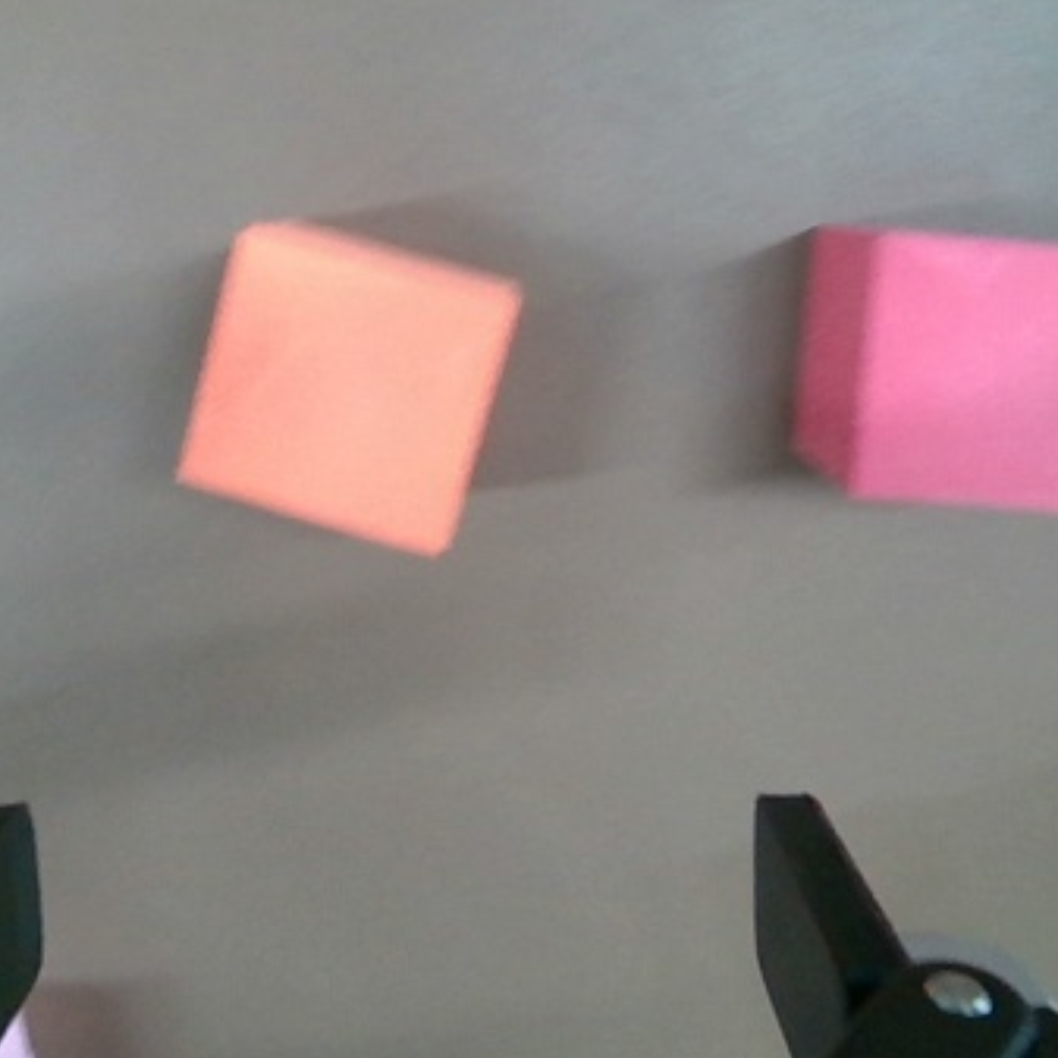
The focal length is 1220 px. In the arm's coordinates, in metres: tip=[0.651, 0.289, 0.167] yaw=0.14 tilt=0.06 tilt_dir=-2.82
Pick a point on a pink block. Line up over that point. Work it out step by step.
Pink block: at (968, 365)
Where the gripper would land: (467, 519)
Offset right in the picture ≈ 0.114 m
Offset up in the picture ≈ 0.049 m
Picture right, in the arm's axes = (cos(yaw), sin(yaw)) = (cos(0.14), sin(0.14)) = (0.990, 0.140)
Picture up, in the arm's axes = (-sin(yaw), cos(yaw)) = (-0.140, 0.990)
Move = offset right × picture right + offset up × picture up = 0.114 × (0.990, 0.140) + 0.049 × (-0.140, 0.990) = (0.106, 0.064) m
Target = tip + move = (0.651, 0.289) + (0.106, 0.064) = (0.757, 0.353) m
Distance to move = √(0.106² + 0.064²) = 0.124 m
Lined up before moving (within 0.02 m)? 0.124 ≥ 0.02, so no
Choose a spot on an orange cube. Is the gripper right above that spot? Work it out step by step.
Orange cube: at (356, 356)
Where the gripper would land: (467, 519)
Offset right in the picture ≈ -0.020 m
Offset up in the picture ≈ 0.051 m
Picture right, in the arm's axes = (cos(yaw), sin(yaw)) = (cos(0.14), sin(0.14)) = (0.990, 0.140)
Picture up, in the arm's axes = (-sin(yaw), cos(yaw)) = (-0.140, 0.990)
Move = offset right × picture right + offset up × picture up = -0.020 × (0.990, 0.140) + 0.051 × (-0.140, 0.990) = (-0.027, 0.048) m
Target = tip + move = (0.651, 0.289) + (-0.027, 0.048) = (0.624, 0.337) m
Distance to move = √((-0.027)² + 0.048²) = 0.055 m
Lined up (within 0.02 m)? 0.055 ≥ 0.02, so no
